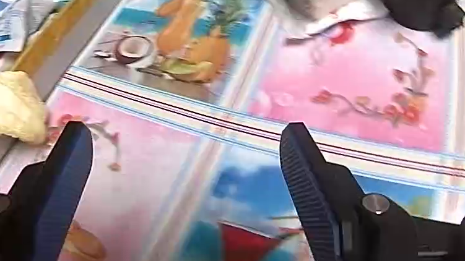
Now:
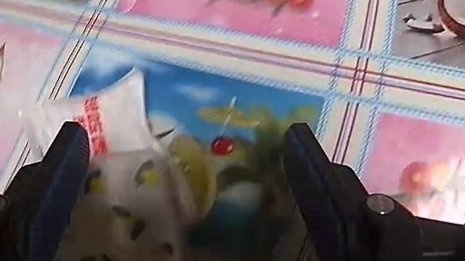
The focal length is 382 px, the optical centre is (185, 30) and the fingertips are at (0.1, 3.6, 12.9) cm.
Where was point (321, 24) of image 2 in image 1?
[427, 134]
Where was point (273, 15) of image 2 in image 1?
[392, 127]
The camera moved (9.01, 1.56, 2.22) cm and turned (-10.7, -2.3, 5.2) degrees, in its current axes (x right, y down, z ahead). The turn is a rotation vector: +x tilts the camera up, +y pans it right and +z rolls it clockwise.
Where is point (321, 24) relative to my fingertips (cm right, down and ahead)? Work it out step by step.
Match in image 1: (427, 134)
Lens distortion: too large to triangulate
Estimated depth ≈ 16.0 cm
Right of the camera ≈ 6.0 cm
Down from the camera ≈ -0.2 cm
From the fingertips = (right, down, depth) - fingertips = (6.0, -0.2, 16.0) - (0.1, 3.6, 12.9) = (5.9, -3.8, 3.1) cm
Between the fingers? no
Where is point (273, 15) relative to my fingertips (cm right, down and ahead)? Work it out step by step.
Match in image 1: (392, 127)
Lens distortion: too large to triangulate
Estimated depth ≈ 17.1 cm
Right of the camera = (x - centre x) × depth / focal length = (273 - 185) × 17.1 / 382 = 3.9 cm
Down from the camera = (y - centre y) × depth / focal length = (15 - 30) × 17.1 / 382 = -0.7 cm
From the fingertips = (right, down, depth) - fingertips = (3.9, -0.7, 17.1) - (0.1, 3.6, 12.9) = (3.8, -4.3, 4.2) cm
Between the fingers? no
